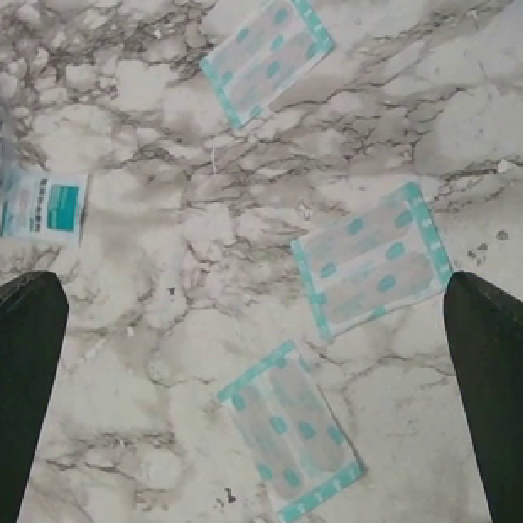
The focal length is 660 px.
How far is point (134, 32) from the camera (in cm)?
51.8
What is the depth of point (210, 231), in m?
0.451
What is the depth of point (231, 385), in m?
0.424
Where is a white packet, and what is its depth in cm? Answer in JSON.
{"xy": [44, 204], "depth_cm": 53.5}
